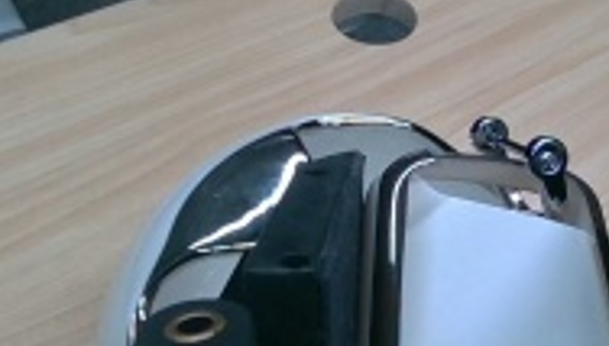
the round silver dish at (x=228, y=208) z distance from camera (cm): 18
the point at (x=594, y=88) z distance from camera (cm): 37
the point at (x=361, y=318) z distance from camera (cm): 10
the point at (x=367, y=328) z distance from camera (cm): 9
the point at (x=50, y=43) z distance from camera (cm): 40
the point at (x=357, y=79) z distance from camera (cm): 38
